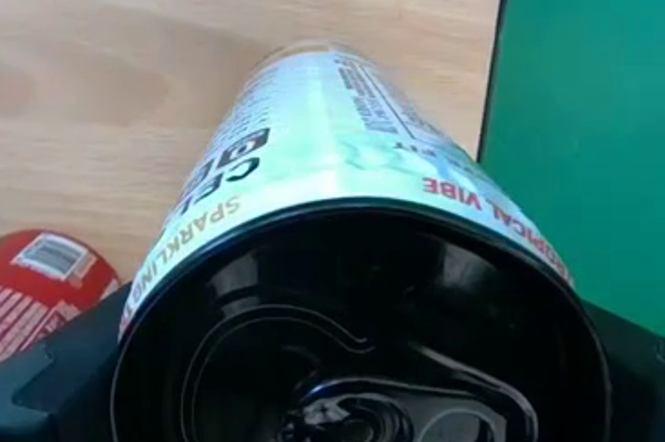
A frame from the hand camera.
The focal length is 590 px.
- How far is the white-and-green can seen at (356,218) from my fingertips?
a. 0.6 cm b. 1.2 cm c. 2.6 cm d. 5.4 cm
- d.
